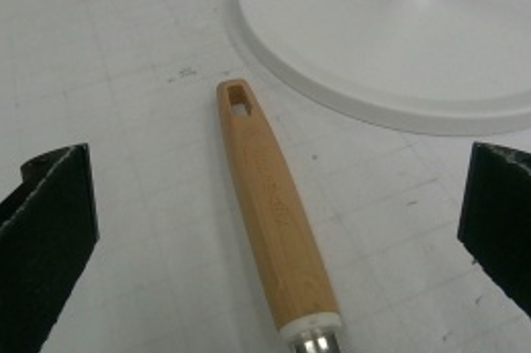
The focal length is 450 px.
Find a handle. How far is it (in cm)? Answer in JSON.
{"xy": [293, 272], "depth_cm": 14.5}
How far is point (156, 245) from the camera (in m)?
0.173
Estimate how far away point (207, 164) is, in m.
0.196
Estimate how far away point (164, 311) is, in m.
0.157
